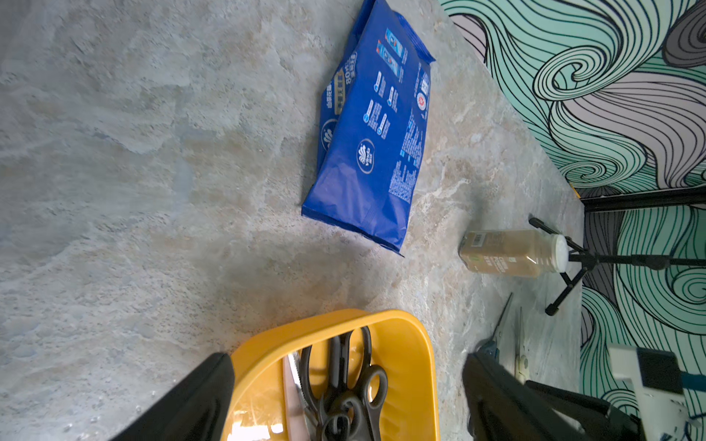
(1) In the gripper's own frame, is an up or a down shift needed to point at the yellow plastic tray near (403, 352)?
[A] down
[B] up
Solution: [A]
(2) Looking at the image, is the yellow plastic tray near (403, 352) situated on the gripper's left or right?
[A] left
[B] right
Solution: [B]
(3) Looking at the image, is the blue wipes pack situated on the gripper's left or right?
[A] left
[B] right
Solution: [B]
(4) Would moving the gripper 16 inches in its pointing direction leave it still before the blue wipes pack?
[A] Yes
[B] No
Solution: [B]
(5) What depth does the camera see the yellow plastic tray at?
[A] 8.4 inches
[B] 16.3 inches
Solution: [A]
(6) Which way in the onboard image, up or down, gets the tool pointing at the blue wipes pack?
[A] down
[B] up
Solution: [B]
